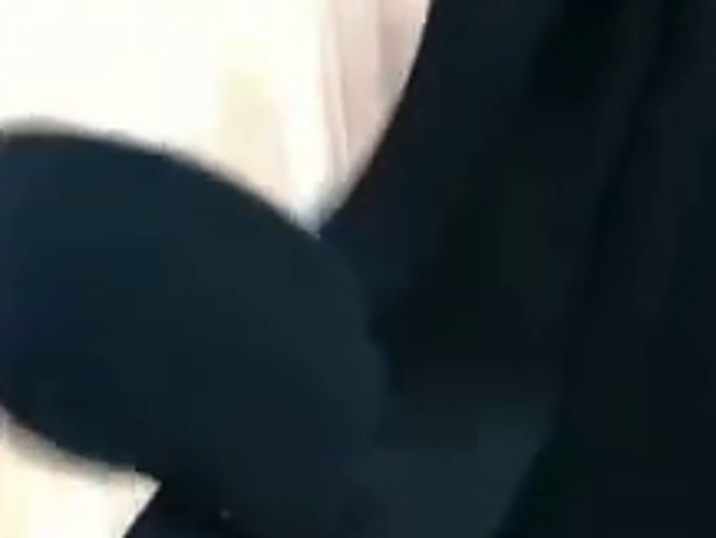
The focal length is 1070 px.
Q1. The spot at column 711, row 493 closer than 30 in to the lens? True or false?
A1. True

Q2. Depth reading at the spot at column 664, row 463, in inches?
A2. 14.6 in

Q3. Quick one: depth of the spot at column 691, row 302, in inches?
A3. 15.7 in

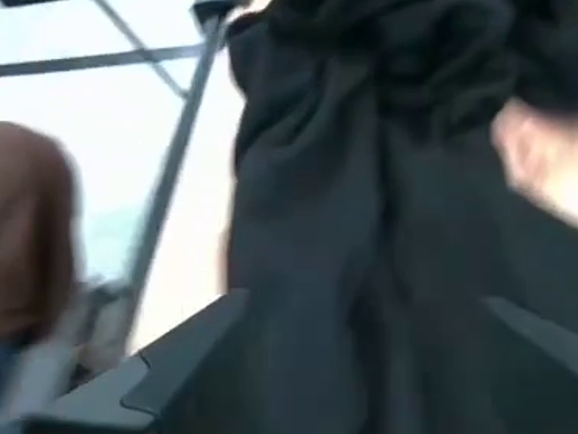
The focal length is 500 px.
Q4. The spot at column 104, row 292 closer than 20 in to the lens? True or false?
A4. True

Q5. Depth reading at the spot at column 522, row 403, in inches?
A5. 3.3 in

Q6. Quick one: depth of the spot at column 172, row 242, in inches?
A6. 13.4 in

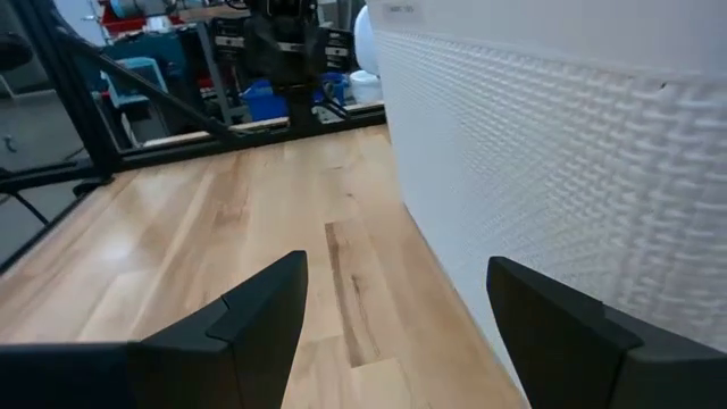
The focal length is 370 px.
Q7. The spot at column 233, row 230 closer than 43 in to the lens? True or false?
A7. True

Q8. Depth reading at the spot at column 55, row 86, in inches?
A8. 23.2 in

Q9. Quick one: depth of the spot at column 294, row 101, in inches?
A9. 26.7 in

